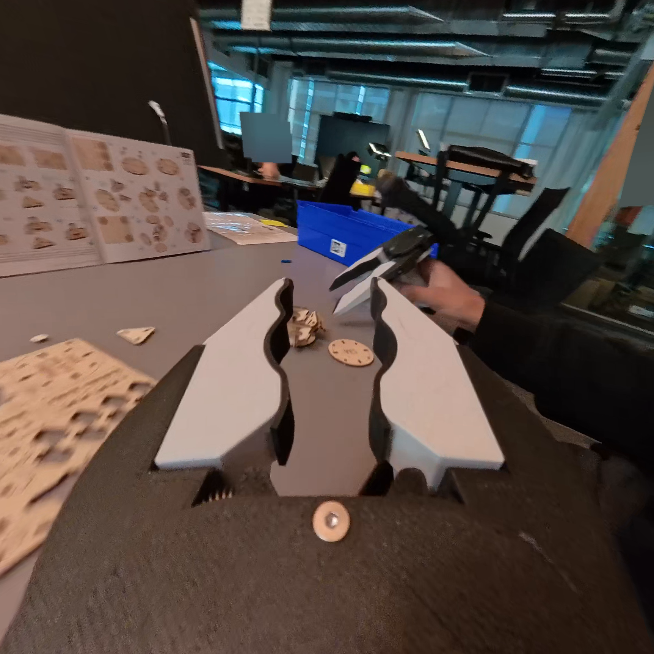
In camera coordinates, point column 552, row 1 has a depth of 300 centimetres.
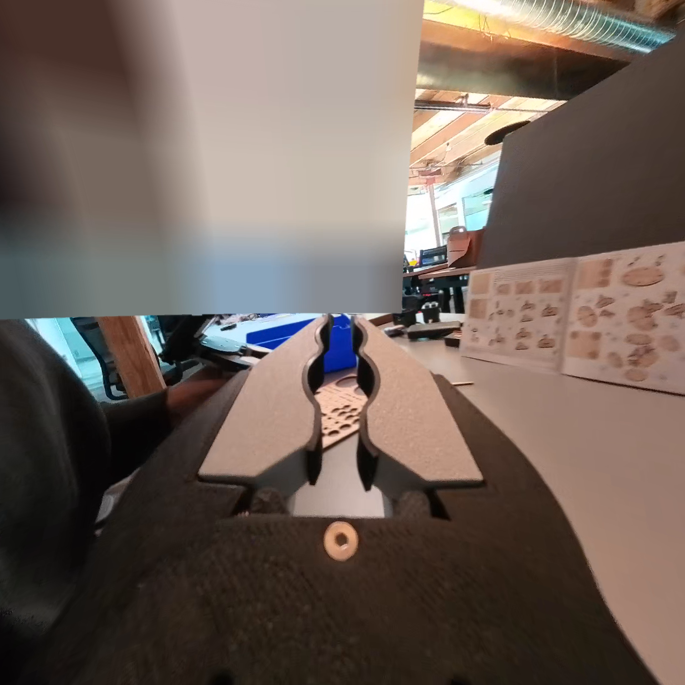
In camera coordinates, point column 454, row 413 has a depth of 8 centimetres.
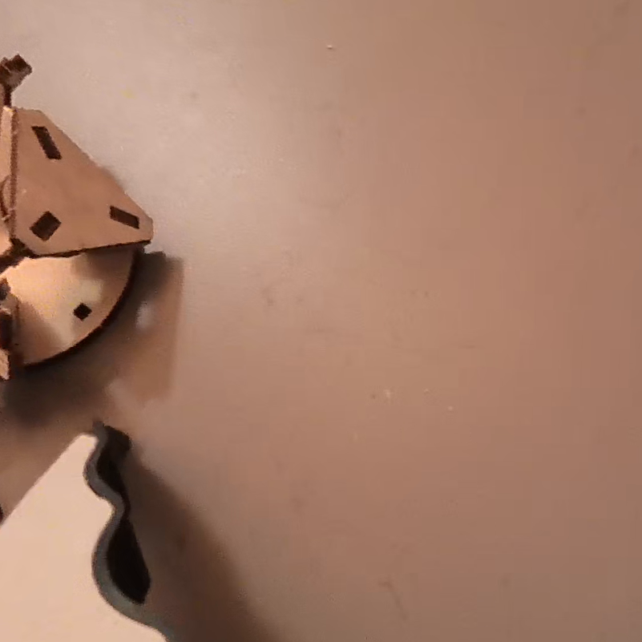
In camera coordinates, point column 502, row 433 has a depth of 13 centimetres.
